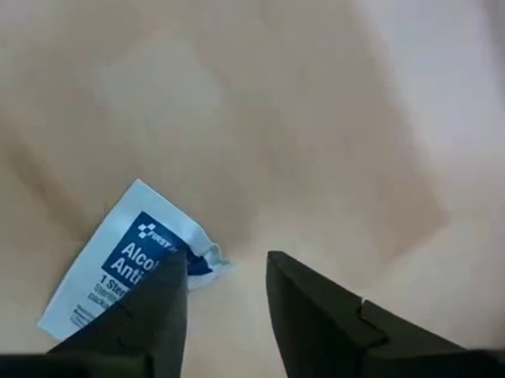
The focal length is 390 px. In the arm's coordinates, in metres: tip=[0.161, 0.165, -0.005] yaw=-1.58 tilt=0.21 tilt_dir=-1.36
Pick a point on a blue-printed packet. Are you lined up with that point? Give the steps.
Blue-printed packet: pixel (116, 262)
Where the gripper would land: (230, 258)
Gap right in the picture: about -0.033 m
Gap up in the picture: about 0.003 m
Picture right, in the arm's axes = (cos(yaw), sin(yaw)) = (cos(-1.58), sin(-1.58)) = (-0.009, -1.000)
Picture up, in the arm's axes = (-sin(yaw), cos(yaw)) = (1.000, -0.009)
Move = gap right * picture right + gap up * picture up = -0.033 * (-0.009, -1.000) + 0.003 * (1.000, -0.009) = (0.003, 0.033) m
Target = tip + move = (0.161, 0.165) + (0.003, 0.033) = (0.164, 0.198) m
Length of the move = sqrt(0.003^2 + 0.033^2) = 0.033 m
Lined up (within 0.02 m)? 0.033 >= 0.02, so no
